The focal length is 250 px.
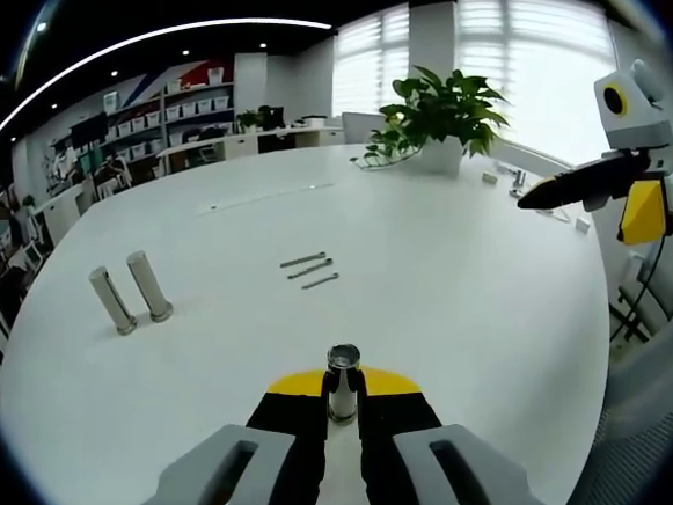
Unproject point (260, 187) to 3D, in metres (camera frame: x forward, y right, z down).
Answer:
(0.519, -0.171, -0.148)

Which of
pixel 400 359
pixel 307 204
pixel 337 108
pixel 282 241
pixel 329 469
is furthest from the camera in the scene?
pixel 337 108

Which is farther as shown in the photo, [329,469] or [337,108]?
[337,108]

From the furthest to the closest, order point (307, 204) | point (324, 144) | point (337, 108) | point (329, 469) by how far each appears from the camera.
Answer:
point (337, 108) > point (324, 144) > point (307, 204) > point (329, 469)

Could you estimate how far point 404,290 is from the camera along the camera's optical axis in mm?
229

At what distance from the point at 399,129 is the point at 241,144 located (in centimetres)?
229.3

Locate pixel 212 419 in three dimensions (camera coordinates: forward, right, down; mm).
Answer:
(113, -79, 105)

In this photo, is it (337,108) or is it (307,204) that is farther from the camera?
(337,108)

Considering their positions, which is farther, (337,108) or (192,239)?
(337,108)

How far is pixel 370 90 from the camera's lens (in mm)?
2945

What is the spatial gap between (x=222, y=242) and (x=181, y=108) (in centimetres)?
512.2

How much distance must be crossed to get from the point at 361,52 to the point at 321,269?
3970mm

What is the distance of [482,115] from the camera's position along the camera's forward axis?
1.740ft

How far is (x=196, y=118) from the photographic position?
373.8 cm

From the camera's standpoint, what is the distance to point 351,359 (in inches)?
3.98

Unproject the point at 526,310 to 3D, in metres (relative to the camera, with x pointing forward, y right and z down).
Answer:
(0.196, 0.201, 0.059)

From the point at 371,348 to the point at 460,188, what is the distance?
1.853 ft

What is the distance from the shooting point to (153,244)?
0.30 m

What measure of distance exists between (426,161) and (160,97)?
205.09 inches

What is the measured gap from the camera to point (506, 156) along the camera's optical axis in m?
1.74

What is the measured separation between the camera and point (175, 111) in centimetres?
342.1

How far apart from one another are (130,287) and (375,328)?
281 millimetres

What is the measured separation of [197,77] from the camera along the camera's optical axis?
3.38 meters
